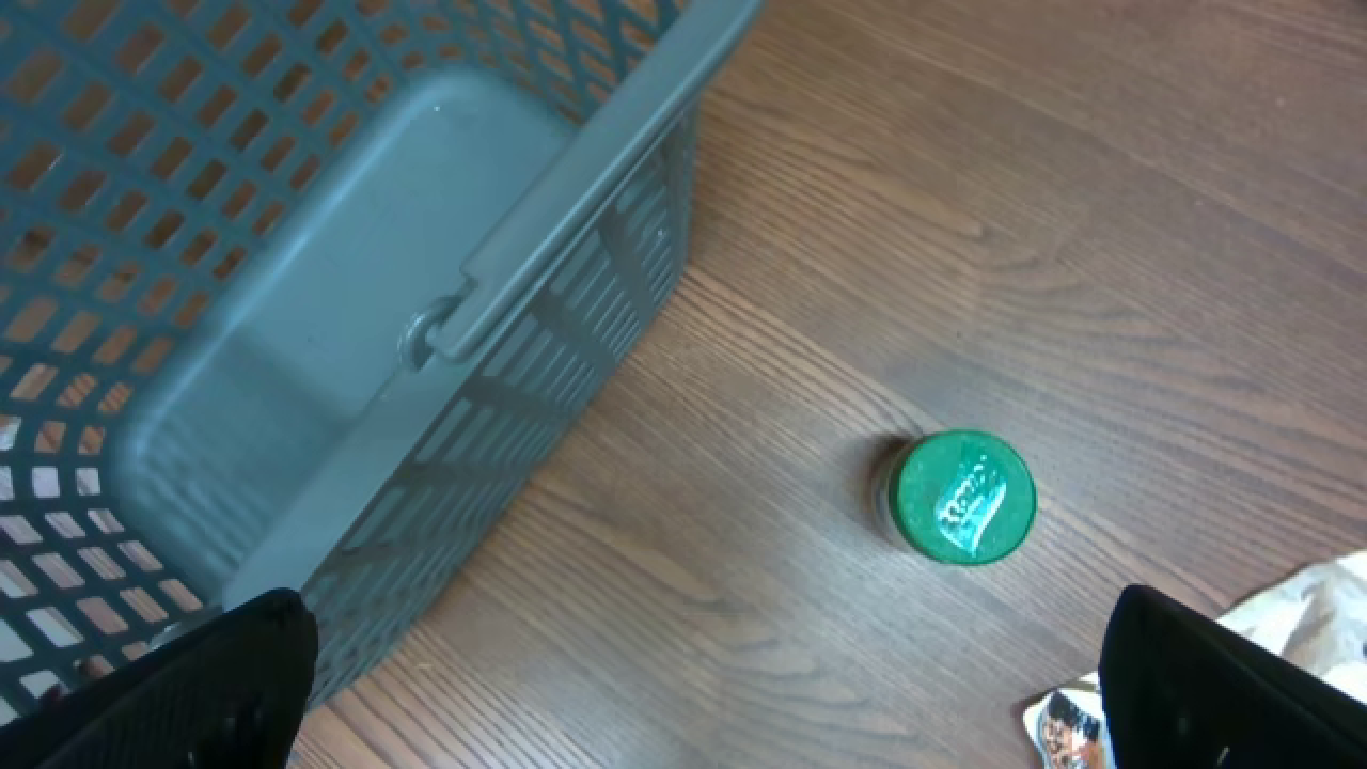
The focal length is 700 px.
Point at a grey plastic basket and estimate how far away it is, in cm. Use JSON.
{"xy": [344, 203], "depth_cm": 44.4}
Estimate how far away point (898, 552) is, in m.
0.412
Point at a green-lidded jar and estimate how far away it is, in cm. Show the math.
Pixel: (955, 500)
Opposite edges: (940, 561), (972, 432)
Size in the image = sqrt((972 - 940)**2 + (561 - 432)**2) = 133 px
True size ~ 6.5 cm
Distance = focal length * true size / size in the image = 700 * 6.5 / 133 = 34.2 cm
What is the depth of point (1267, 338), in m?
0.412
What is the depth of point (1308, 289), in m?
0.415
